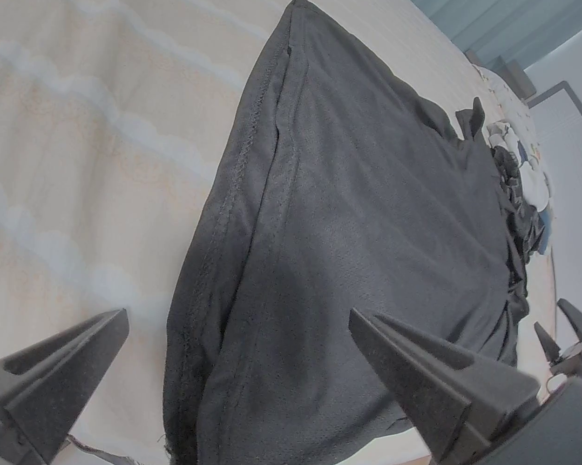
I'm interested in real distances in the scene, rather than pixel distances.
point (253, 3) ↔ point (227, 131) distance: 182 mm
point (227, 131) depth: 132 mm
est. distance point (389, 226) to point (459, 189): 186 mm
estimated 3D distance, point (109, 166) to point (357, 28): 383 mm
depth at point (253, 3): 180 mm
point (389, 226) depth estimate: 190 mm
